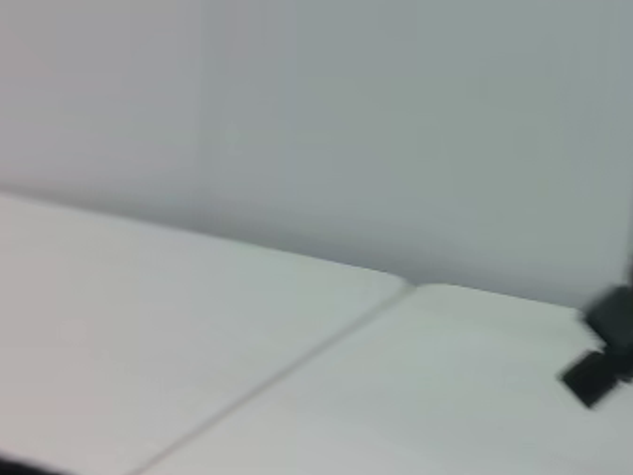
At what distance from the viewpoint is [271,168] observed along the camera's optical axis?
3.189 feet

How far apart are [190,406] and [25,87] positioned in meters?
0.487

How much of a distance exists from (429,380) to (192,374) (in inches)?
5.76

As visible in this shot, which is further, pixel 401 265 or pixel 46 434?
pixel 401 265

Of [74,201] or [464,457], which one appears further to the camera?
[74,201]

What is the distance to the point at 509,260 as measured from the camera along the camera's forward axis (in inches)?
35.50

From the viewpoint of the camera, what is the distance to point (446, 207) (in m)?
0.913

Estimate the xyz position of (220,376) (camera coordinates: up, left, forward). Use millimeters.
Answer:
(-85, 58, 713)

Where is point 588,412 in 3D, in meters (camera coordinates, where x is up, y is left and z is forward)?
(-0.105, -0.163, 0.683)

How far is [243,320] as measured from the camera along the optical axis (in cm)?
80.7

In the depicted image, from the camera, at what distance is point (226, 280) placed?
2.898 ft

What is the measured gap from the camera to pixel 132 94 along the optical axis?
3.317 feet

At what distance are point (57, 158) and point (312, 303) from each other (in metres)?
0.338

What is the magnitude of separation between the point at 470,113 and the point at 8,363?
0.388 m

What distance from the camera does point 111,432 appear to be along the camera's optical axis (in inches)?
24.98

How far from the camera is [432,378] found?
726mm

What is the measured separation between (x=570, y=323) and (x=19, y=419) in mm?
394

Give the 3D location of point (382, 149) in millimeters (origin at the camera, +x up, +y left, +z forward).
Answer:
(72, -53, 925)

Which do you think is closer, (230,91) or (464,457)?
(464,457)

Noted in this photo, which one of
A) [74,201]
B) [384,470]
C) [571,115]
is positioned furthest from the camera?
[74,201]

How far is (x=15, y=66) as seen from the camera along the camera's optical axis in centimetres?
105.2

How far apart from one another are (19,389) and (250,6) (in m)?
0.399

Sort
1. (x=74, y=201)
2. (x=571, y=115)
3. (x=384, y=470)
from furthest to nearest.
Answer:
1. (x=74, y=201)
2. (x=571, y=115)
3. (x=384, y=470)
